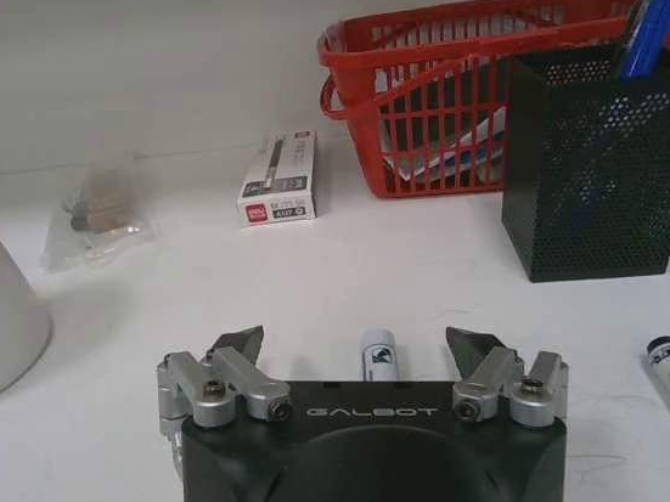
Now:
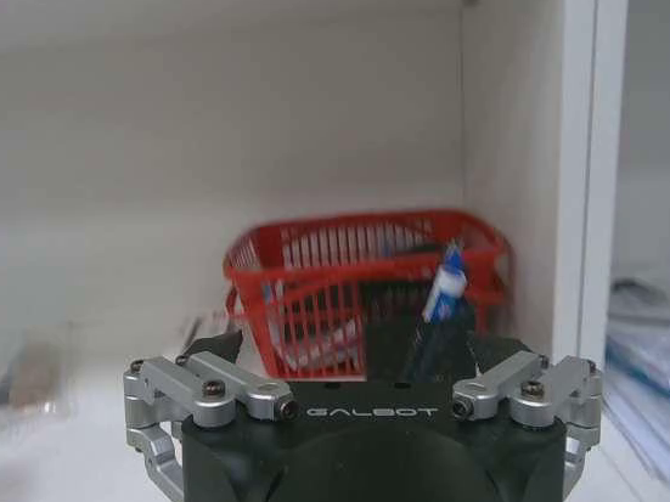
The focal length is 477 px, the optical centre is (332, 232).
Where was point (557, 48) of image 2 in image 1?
out of view
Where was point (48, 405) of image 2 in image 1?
[130, 226]
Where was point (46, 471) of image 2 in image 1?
[141, 289]
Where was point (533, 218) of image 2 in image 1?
out of view
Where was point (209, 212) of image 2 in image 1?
[282, 9]
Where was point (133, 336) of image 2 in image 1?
[206, 163]
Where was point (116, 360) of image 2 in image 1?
[192, 186]
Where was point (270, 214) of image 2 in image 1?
[357, 9]
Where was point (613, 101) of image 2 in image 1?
out of view
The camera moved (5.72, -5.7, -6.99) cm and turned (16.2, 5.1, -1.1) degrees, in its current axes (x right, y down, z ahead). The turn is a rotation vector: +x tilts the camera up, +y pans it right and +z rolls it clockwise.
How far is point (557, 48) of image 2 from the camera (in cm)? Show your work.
Match in image 1: out of view, so can't triangulate
Depth by eye ≈ 29.9 cm
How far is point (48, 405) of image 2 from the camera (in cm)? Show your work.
Match in image 1: (130, 226)
Lens distortion: small
With the camera's turn undone = (130, 226) rotated by (-16.2, -5.1, 1.1) degrees = (68, 362)
Shift in y = 362 - 405 = -43 px
Pixels from centre = 362 - 232 = 130 px
Depth = (focal length · move down - pixels from centre · move ahead) / shift = (477 · (-5.7) - 130 · (-6.99)) / (-43) = (-2718.9 - (-908.7)) / (-43) = -1810.2 / (-43) = 42.1 cm
